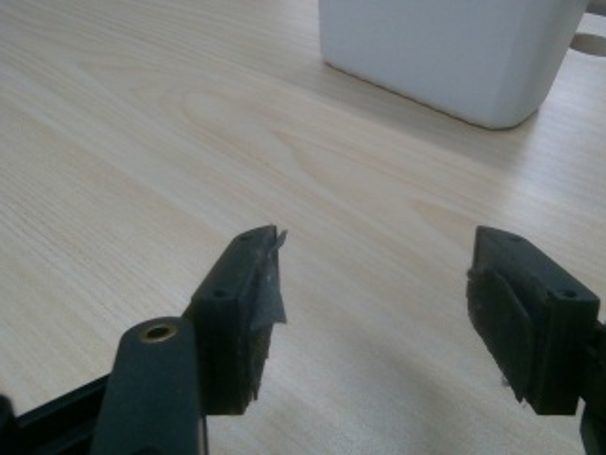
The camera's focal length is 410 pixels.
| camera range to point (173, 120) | 9.2 inches |
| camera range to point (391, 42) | 9.0 inches |
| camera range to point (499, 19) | 7.1 inches |
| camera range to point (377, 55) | 9.5 inches |
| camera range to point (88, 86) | 10.4 inches |
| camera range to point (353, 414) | 4.7 inches |
